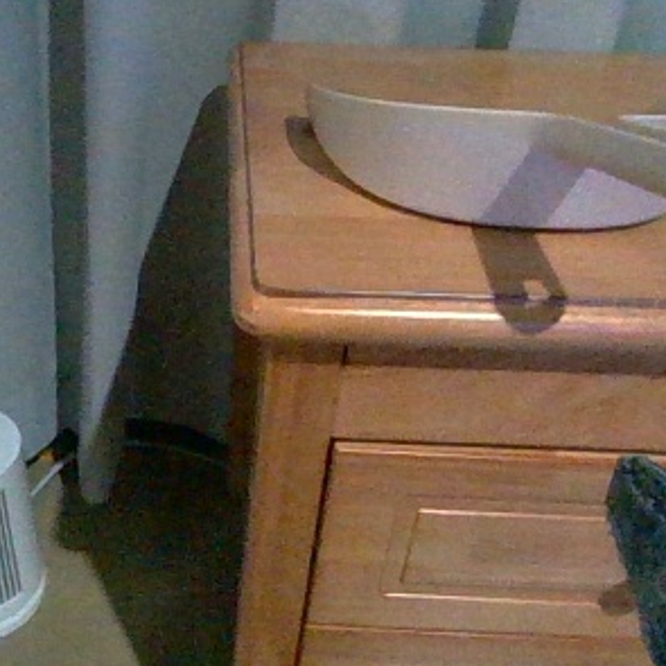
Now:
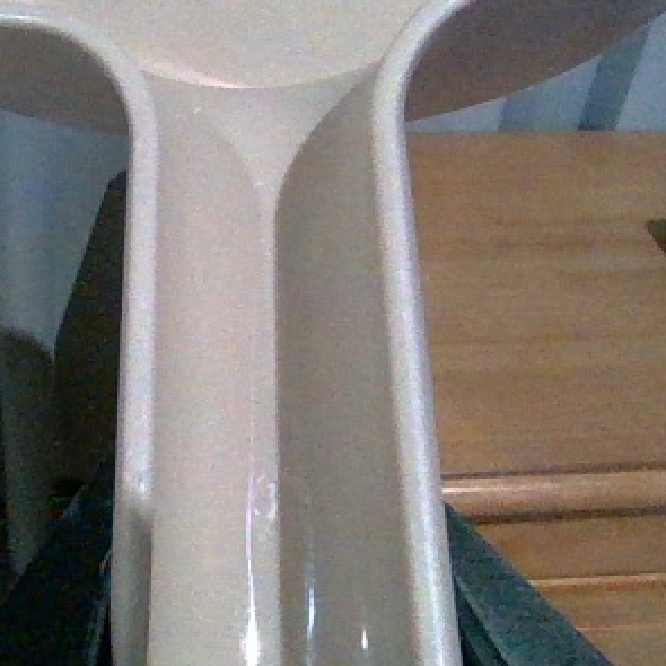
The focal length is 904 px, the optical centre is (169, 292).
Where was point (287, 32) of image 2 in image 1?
out of view
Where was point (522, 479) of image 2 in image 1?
[630, 311]
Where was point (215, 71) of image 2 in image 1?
out of view
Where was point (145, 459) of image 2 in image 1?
moved
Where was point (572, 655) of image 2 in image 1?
on the gripper
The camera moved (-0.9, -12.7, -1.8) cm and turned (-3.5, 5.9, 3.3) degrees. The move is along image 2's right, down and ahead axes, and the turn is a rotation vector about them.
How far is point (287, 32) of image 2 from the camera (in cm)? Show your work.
In image 1: out of view, so can't triangulate
Depth by eye ≈ 16.9 cm
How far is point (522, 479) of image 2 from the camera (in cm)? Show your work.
In image 1: (630, 311)
Lens distortion: small
Without the rotation = (630, 311) rotated by (3.5, -5.9, -3.3) degrees = (518, 233)
Disparity in y = 233 − 479 = -246 px
Pixels from centre = 233 − 292 = -59 px
Depth = (focal length × move down − pixels from centre × move ahead) ÷ disparity = (904 × (-12.7) − (-59) × (-1.8)) ÷ (-246) = (-11480.8 − 106.2) ÷ (-246) = -11587 ÷ (-246) = 47.1 cm
